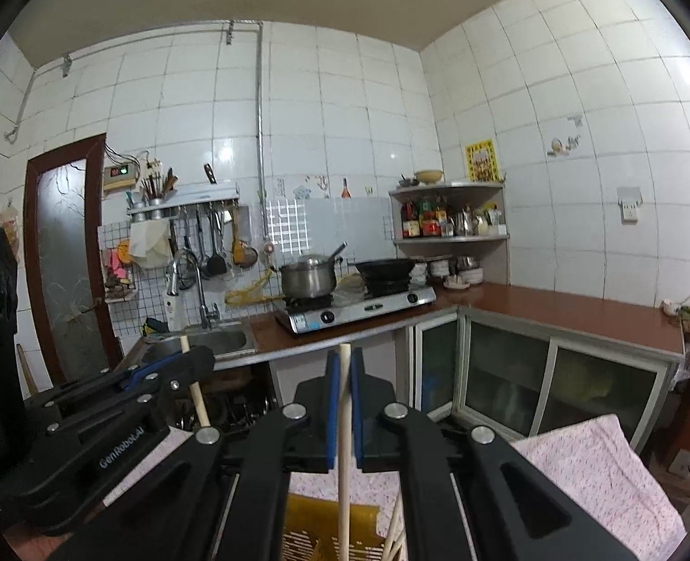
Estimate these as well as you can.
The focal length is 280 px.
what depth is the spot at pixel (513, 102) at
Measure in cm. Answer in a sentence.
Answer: From the lens, the spot at pixel (513, 102) is about 126.4 cm away.
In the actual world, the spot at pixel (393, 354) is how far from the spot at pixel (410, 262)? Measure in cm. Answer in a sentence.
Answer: The straight-line distance between the spot at pixel (393, 354) and the spot at pixel (410, 262) is 45.1 cm.
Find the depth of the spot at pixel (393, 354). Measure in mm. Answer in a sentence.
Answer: The range from the camera to the spot at pixel (393, 354) is 1257 mm.
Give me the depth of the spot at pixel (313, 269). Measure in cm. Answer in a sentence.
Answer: The spot at pixel (313, 269) lies at roughly 117.5 cm from the camera.
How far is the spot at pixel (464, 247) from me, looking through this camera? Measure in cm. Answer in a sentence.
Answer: The spot at pixel (464, 247) appears at a camera distance of 183.8 cm.
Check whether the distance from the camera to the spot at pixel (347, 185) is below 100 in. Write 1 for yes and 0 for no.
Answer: 1
